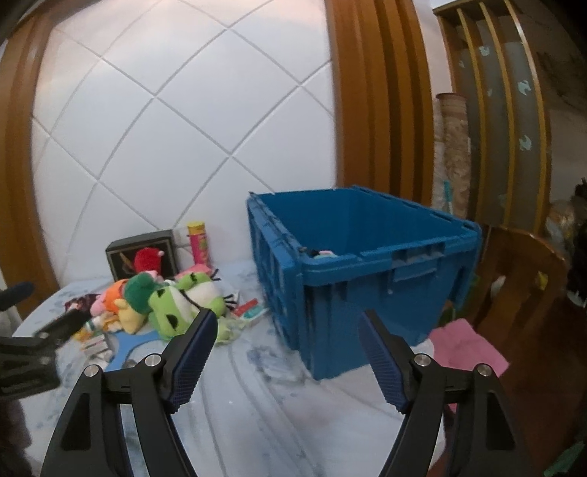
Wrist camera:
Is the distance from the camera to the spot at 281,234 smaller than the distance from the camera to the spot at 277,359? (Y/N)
Y
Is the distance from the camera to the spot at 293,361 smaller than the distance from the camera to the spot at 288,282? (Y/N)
N
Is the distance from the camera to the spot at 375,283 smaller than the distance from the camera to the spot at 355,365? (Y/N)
Y
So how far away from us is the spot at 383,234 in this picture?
69.4 centimetres
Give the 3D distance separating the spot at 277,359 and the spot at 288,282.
27.8 centimetres
